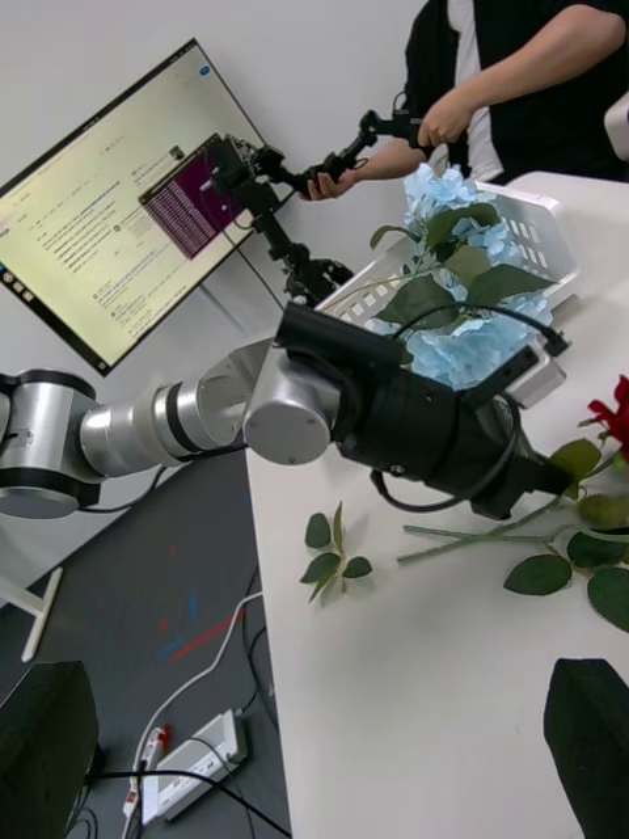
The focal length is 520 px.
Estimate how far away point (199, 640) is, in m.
1.882
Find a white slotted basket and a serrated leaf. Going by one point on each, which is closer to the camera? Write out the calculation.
White slotted basket: pixel (537, 228), depth ≈ 65.4 cm
Serrated leaf: pixel (543, 574), depth ≈ 43.6 cm
Compare the depths: 43.6 < 65.4
Answer: serrated leaf
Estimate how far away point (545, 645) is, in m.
0.400
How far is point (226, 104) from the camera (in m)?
1.974
